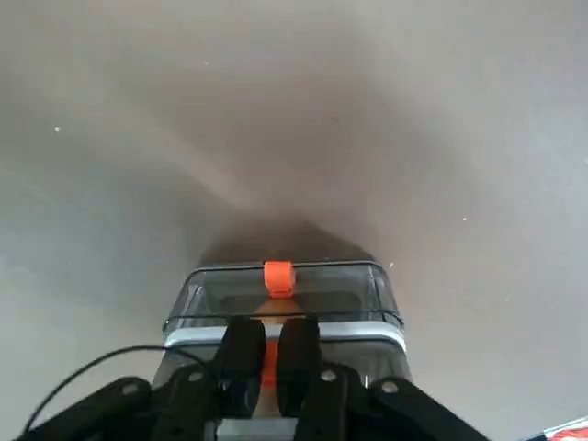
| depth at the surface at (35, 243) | 9 in |
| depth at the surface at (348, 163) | 7 in |
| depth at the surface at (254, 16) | 6 in |
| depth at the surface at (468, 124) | 7 in |
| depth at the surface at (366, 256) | 9 in |
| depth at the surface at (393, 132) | 7 in |
